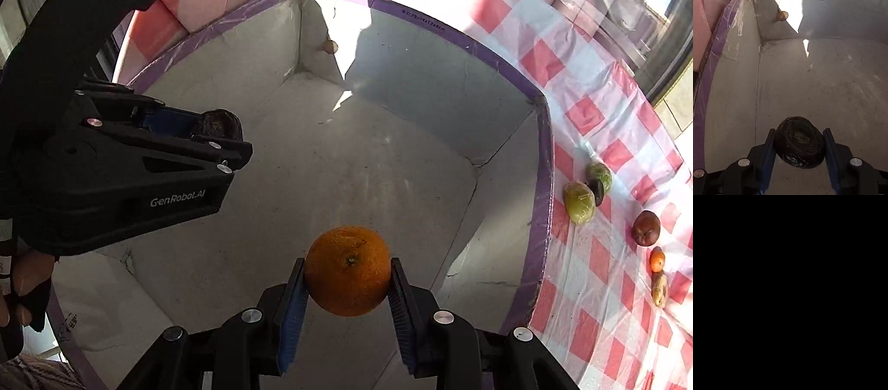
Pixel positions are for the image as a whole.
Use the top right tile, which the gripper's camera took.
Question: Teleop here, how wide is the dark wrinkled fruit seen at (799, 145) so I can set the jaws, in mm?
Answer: 41 millimetres

